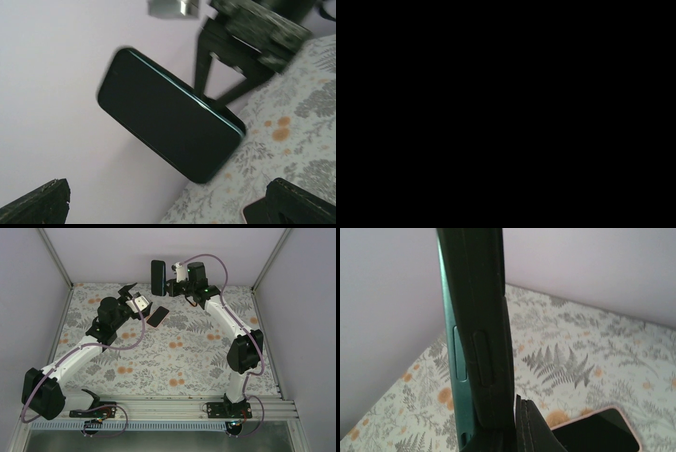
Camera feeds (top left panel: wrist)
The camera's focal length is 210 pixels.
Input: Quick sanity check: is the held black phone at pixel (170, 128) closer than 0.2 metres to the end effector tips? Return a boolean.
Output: True
